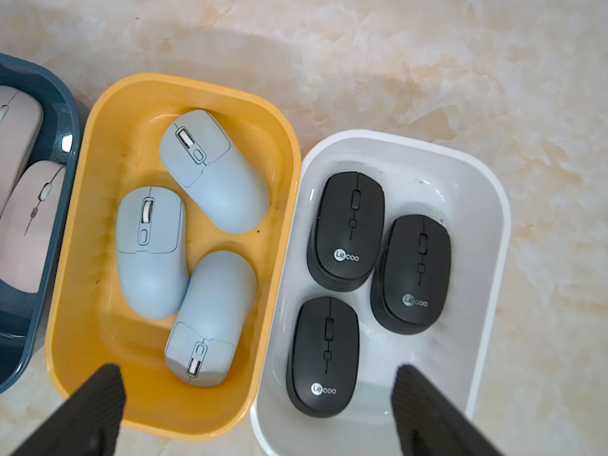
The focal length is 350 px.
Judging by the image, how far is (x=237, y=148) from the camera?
0.29 metres

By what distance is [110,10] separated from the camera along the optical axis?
0.29 metres

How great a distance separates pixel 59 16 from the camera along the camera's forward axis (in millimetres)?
280

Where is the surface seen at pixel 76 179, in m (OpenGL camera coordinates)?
(-0.168, 0.033, -0.237)

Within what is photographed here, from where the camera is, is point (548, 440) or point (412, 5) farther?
point (548, 440)

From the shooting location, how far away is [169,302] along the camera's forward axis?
11.26 inches

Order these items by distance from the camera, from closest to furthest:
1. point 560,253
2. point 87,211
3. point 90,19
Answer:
point 87,211
point 90,19
point 560,253

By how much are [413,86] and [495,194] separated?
11.7 centimetres

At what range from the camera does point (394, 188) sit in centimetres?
33.1

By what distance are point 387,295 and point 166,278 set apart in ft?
0.61

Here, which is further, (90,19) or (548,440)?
(548,440)

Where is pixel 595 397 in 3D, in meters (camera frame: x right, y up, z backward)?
(0.265, -0.143, -0.377)

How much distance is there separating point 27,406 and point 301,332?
10.26 inches

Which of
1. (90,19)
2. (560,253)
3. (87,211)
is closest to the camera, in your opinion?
(87,211)

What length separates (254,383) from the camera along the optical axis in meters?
0.26

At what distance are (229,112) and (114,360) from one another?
230 millimetres

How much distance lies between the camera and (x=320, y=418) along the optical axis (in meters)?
0.33

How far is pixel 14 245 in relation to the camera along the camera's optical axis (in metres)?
0.26

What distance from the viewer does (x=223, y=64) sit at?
305 millimetres

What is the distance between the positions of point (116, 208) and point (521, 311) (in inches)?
15.09

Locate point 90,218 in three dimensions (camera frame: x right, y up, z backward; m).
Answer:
(-0.172, 0.008, -0.261)

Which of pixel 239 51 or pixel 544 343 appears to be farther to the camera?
pixel 544 343

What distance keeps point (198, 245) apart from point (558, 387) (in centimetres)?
35.5
